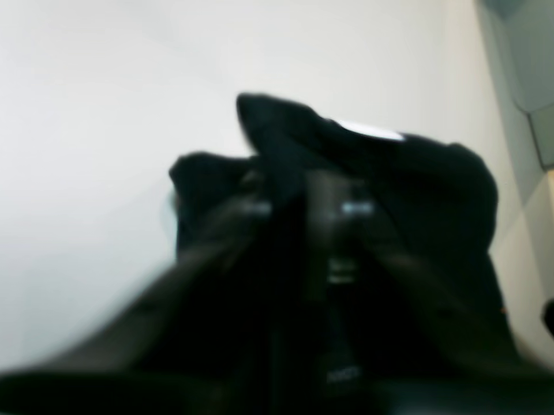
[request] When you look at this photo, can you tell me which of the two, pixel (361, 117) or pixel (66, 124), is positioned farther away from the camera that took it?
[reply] pixel (361, 117)
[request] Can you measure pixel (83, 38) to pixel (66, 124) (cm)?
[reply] 4.4 cm
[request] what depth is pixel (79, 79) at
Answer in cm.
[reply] 14.3 cm
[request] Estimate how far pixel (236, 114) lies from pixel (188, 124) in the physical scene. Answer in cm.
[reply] 2.7 cm
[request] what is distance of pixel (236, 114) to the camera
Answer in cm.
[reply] 17.4 cm
